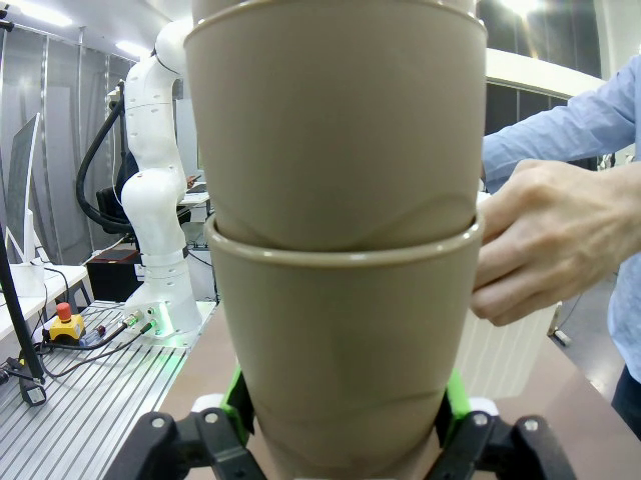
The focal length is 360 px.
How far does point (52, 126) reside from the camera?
2.65 meters

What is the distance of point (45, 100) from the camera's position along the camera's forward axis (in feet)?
8.04

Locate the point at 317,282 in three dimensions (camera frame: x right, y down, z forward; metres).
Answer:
(-0.002, 0.006, 0.068)

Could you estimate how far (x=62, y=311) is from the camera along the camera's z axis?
69.7 centimetres

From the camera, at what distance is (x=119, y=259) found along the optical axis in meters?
2.02

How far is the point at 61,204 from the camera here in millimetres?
2973

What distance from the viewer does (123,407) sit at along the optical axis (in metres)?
0.55

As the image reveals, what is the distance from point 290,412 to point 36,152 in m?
3.68

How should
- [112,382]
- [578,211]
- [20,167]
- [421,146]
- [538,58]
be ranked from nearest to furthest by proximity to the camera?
[421,146] → [578,211] → [112,382] → [20,167] → [538,58]

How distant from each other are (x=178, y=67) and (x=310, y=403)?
30.30 inches

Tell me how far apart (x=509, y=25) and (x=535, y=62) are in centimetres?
95.7

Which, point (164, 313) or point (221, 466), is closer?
point (221, 466)

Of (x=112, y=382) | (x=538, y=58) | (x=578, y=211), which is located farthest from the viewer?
(x=538, y=58)

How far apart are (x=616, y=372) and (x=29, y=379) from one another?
2.59 meters

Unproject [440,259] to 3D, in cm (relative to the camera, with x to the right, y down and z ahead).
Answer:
(2.3, 0.2, 7.0)

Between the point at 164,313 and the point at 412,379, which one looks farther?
the point at 164,313

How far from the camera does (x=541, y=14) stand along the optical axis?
446.1 cm

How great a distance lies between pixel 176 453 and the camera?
83 mm

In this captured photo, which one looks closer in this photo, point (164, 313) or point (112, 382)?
point (112, 382)

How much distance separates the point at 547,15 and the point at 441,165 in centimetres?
704.1

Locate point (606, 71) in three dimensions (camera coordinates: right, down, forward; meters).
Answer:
(5.352, -3.405, 4.801)

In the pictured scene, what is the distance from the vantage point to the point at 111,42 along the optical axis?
3280mm

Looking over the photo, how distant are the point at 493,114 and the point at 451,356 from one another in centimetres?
677.9
